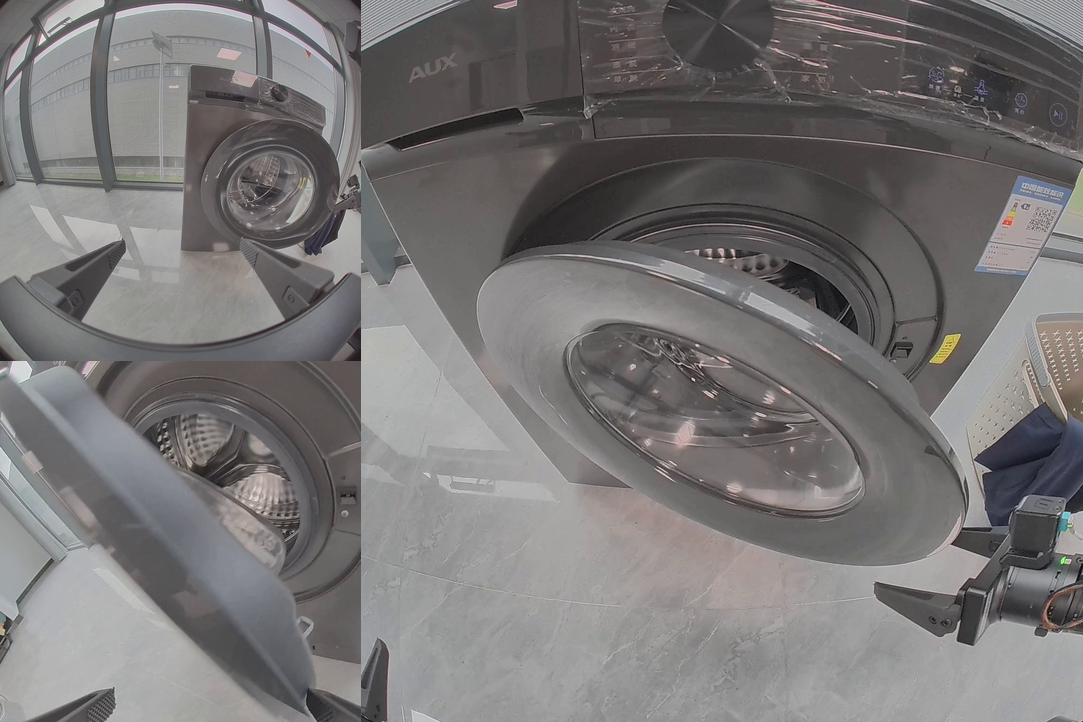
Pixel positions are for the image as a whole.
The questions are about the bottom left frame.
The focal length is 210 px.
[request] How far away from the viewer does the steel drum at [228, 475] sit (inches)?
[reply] ~22.9 inches.
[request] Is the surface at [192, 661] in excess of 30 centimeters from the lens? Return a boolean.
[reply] True
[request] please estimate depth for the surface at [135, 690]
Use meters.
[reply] ~0.643 meters.
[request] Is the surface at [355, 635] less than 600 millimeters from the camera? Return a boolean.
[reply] True
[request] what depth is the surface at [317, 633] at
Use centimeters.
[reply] ~34.8 centimeters.
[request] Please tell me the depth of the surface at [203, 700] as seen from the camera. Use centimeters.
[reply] ~49.0 centimeters.
